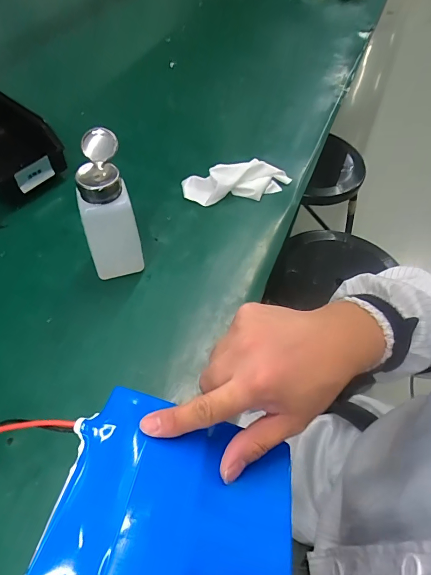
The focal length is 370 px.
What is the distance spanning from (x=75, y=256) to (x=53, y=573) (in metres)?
0.320

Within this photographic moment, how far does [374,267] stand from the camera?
81.1 centimetres

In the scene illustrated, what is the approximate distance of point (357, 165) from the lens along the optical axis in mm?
902

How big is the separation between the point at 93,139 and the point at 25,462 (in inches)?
11.24

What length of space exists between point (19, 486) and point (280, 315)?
0.254m

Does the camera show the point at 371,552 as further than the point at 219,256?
No

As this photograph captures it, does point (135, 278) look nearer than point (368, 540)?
No

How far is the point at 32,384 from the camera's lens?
1.153 ft

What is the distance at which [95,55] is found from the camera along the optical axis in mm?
1462

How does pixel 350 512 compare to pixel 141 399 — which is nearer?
pixel 141 399

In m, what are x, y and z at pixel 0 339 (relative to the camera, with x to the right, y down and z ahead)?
(-0.215, 0.052, 0.372)

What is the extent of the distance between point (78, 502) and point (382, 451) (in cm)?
31.1

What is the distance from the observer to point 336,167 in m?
1.015

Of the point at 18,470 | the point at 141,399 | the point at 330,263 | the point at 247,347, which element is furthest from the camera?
the point at 330,263

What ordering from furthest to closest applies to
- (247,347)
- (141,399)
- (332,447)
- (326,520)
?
(332,447) → (326,520) → (141,399) → (247,347)

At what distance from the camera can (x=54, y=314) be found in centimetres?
39.7

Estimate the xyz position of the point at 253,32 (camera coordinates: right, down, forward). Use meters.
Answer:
(0.087, -0.583, 0.850)

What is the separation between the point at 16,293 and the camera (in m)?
0.404

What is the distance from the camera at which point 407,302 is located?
0.300m

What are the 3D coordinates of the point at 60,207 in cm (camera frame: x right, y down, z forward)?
(-20.4, -10.6, 49.0)

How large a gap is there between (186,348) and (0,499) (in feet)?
0.649

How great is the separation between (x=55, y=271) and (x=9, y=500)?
230 mm

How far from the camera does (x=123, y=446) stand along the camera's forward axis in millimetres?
244
